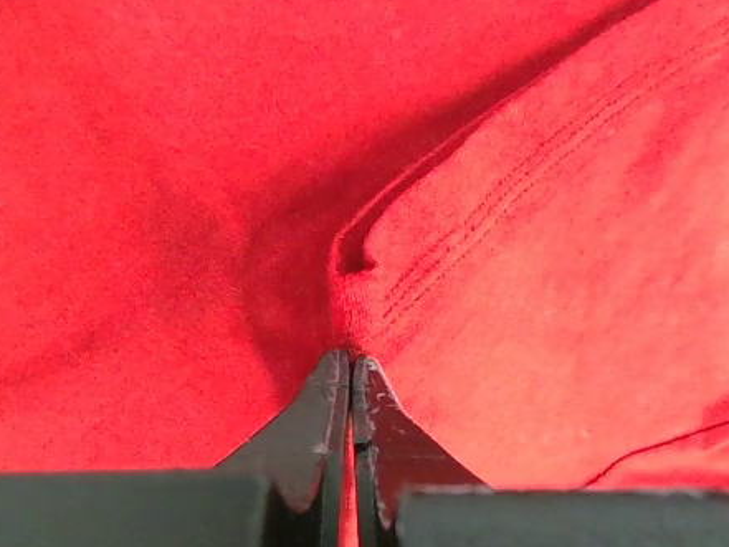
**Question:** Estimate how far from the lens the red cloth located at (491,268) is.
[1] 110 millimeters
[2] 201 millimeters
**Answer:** [2] 201 millimeters

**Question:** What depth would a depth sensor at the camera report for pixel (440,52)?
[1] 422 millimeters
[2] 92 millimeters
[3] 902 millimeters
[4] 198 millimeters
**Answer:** [4] 198 millimeters

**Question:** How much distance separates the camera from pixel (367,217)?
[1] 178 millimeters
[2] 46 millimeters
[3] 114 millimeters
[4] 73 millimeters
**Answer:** [1] 178 millimeters

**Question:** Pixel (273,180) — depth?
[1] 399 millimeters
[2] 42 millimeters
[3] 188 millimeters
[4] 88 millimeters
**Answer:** [3] 188 millimeters

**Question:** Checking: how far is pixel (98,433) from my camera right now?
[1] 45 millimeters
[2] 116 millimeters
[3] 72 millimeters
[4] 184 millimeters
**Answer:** [4] 184 millimeters

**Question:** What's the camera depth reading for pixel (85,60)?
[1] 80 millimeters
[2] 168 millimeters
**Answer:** [2] 168 millimeters

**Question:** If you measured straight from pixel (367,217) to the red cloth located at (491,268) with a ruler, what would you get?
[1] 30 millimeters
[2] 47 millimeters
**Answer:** [2] 47 millimeters

